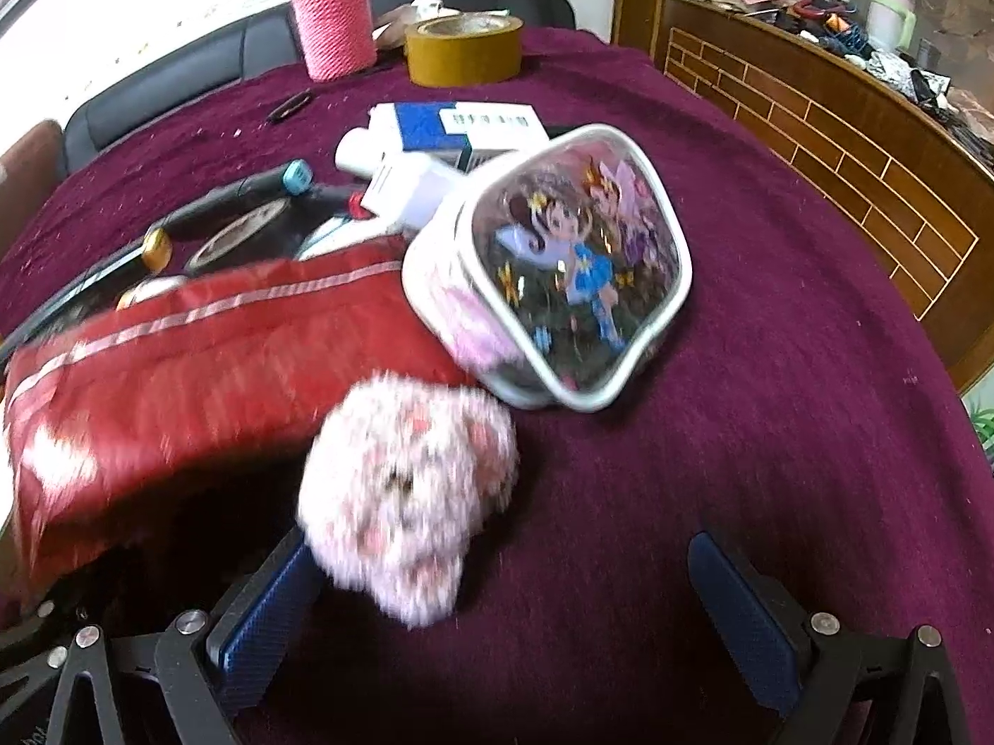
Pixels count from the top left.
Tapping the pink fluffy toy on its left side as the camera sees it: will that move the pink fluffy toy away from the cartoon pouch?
no
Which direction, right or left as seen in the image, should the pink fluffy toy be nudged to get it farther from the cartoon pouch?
left
